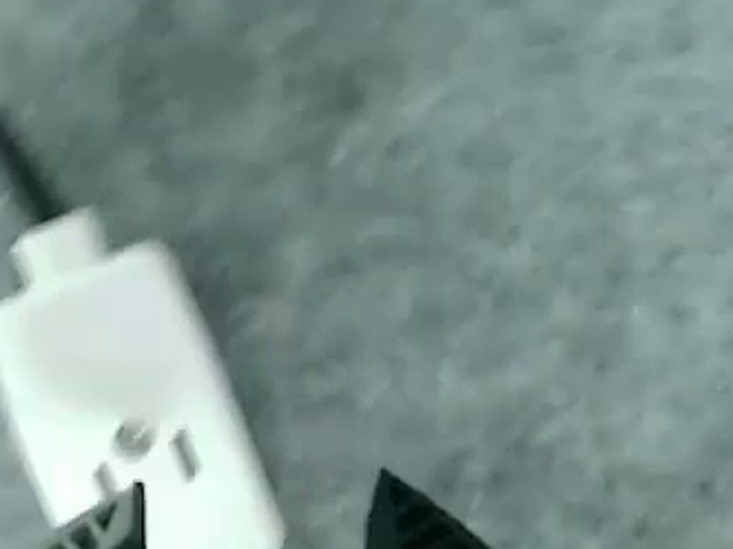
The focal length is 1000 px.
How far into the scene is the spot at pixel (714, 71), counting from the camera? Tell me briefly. Roughly 158 mm.
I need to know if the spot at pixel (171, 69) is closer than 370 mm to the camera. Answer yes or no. Yes.
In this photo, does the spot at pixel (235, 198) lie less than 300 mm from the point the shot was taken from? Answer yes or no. Yes.
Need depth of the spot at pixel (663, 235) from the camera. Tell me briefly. Roughly 160 mm.
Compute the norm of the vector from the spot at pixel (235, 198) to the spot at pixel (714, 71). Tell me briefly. Looks like 73 mm.
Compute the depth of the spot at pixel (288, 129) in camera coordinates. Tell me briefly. Estimated at 156 mm.
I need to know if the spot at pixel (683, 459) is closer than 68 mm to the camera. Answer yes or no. No.
